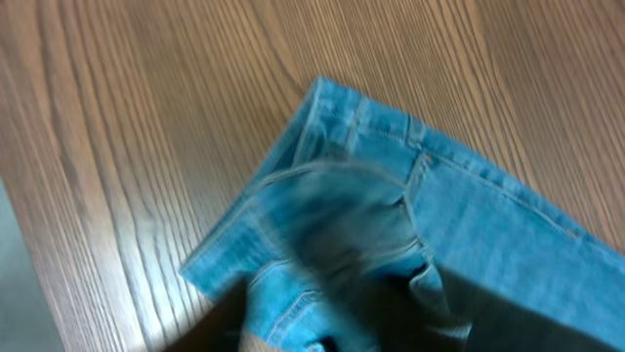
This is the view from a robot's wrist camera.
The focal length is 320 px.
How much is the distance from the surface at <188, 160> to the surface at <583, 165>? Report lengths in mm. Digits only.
345
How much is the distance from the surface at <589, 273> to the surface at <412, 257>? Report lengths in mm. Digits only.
157
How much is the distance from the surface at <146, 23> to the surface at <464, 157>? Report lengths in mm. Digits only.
297
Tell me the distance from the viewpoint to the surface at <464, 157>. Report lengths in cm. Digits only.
27.2
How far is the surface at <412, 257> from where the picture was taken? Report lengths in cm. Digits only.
27.0
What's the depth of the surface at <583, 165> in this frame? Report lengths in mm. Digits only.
277
